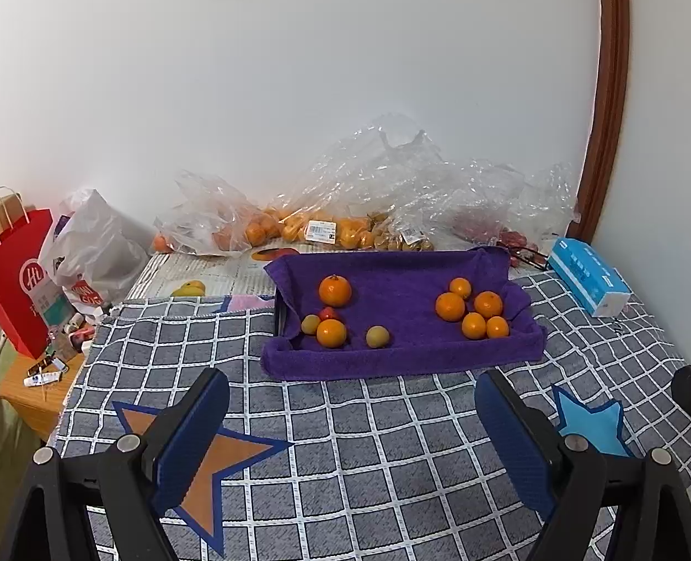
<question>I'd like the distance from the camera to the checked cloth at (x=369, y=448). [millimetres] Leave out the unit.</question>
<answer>289</answer>
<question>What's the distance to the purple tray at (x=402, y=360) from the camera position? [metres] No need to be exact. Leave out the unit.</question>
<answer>0.36</answer>
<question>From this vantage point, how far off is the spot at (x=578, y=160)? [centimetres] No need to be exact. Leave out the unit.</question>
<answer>64</answer>
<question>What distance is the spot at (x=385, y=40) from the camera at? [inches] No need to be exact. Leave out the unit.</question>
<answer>20</answer>
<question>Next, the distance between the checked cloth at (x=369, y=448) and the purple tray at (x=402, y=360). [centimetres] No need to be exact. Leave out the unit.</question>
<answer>11</answer>
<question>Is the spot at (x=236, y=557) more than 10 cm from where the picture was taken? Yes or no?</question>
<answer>Yes</answer>
